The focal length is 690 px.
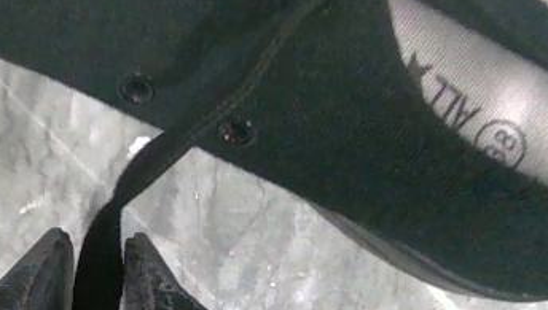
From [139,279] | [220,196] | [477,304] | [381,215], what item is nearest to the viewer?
[139,279]

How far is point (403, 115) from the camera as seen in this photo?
128 millimetres

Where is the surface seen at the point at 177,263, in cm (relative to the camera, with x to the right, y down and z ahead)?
(-2.5, 2.7, 17.2)

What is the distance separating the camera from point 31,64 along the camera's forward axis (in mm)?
126

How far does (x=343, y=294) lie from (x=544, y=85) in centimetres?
7.1

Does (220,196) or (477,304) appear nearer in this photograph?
(220,196)

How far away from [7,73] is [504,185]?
0.358 feet

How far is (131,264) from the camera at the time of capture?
12.0 centimetres

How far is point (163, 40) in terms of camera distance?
0.407 ft

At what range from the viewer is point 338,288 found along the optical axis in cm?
18.7

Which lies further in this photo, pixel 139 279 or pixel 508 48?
pixel 508 48

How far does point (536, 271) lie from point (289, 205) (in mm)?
58

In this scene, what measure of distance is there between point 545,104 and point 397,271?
6.0 cm

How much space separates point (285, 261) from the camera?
0.182 m

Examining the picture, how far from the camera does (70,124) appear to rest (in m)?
0.163

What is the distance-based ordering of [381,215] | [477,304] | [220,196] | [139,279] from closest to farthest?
[139,279], [381,215], [220,196], [477,304]

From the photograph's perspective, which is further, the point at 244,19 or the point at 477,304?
the point at 477,304

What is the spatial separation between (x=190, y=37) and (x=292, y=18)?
0.75 inches

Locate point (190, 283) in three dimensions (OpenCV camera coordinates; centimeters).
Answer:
(-2.1, 3.3, 17.3)

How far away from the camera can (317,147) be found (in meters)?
0.134

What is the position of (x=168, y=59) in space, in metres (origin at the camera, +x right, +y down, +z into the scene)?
(-0.020, -0.018, 0.126)

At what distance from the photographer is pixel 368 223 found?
0.147 meters

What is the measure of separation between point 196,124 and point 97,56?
0.074 feet
